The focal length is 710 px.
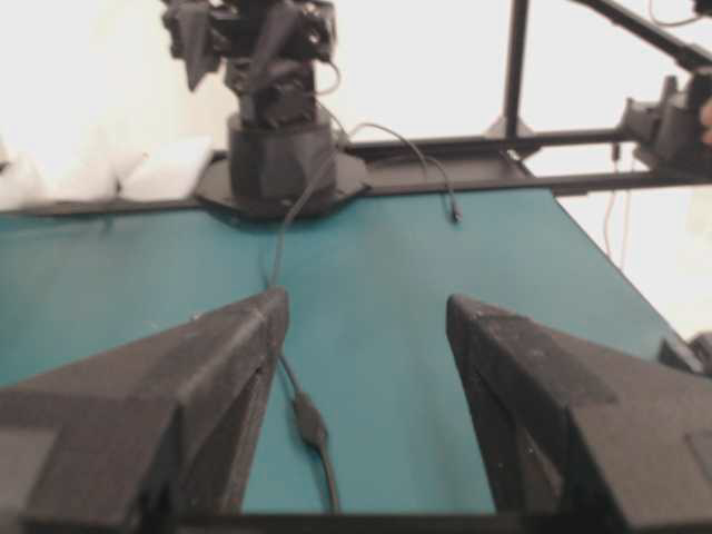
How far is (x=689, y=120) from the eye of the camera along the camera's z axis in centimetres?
83.6

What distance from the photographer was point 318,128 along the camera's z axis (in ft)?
2.507

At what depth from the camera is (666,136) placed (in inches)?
33.99

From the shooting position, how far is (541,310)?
570 mm

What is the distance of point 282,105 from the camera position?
731mm

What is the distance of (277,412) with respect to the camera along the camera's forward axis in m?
0.468

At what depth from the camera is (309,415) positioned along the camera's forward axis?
446 millimetres

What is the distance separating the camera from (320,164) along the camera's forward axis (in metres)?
0.786

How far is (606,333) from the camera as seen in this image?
54.3 cm
